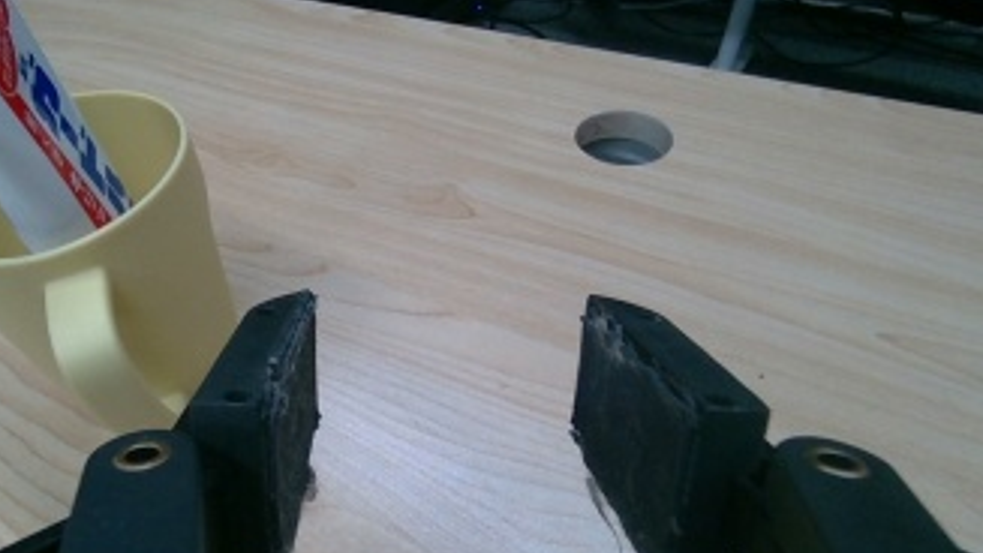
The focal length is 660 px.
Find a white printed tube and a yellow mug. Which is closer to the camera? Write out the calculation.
White printed tube: pixel (19, 127), depth ~ 15.5 cm
Yellow mug: pixel (112, 305), depth ~ 17.7 cm
Comparison: 15.5 < 17.7
Closer to the camera: white printed tube
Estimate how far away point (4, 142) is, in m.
0.153
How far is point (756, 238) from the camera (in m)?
0.288
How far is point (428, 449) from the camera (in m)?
0.237
